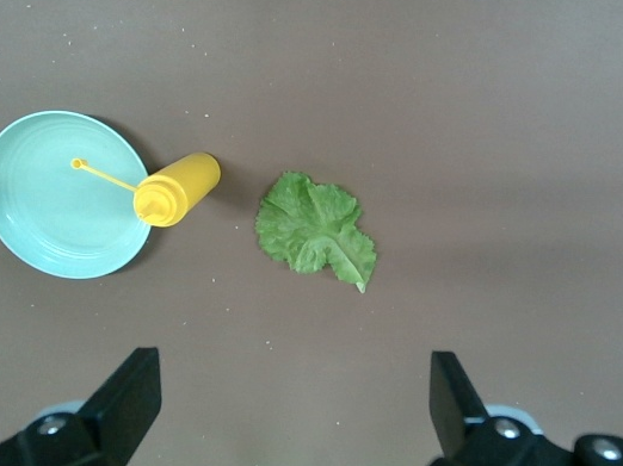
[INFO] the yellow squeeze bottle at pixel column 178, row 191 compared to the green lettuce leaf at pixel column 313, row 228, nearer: The yellow squeeze bottle
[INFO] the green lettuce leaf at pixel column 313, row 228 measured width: 14.7 cm
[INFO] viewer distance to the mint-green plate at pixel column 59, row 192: 54.5 cm
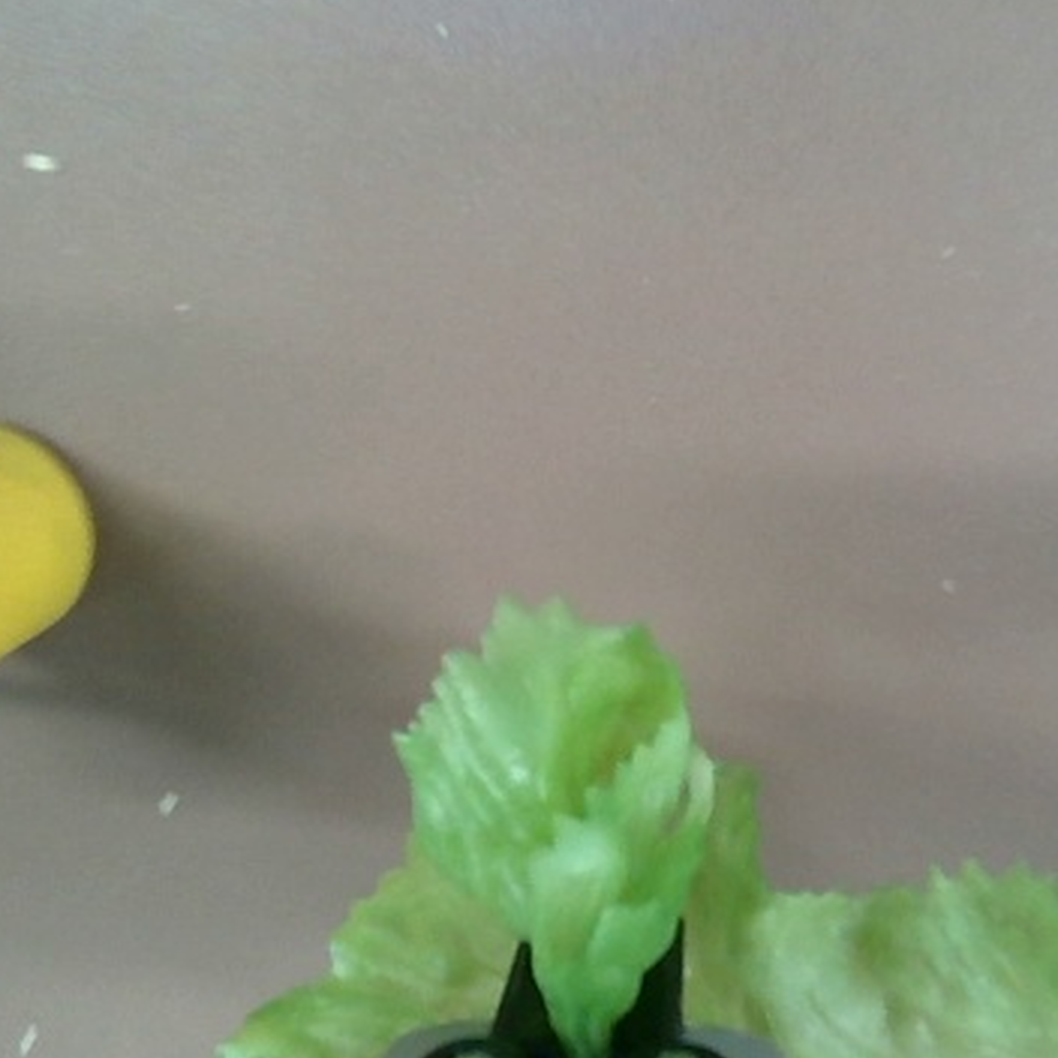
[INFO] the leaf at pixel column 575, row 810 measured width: 3.2 cm
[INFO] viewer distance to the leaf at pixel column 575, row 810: 13.5 cm
